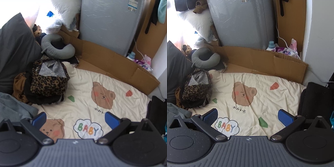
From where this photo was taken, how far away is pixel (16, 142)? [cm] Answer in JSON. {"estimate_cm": 4.3}
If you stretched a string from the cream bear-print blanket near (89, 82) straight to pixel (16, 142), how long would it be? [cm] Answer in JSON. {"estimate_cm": 62.6}
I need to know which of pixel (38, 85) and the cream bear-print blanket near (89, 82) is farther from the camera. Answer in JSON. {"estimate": "cream bear-print blanket near (89, 82)"}
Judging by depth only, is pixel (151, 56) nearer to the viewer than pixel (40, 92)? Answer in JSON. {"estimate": false}
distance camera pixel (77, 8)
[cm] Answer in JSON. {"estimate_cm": 45.8}
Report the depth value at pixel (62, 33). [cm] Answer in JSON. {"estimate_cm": 59.8}
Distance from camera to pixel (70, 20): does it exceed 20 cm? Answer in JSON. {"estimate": true}
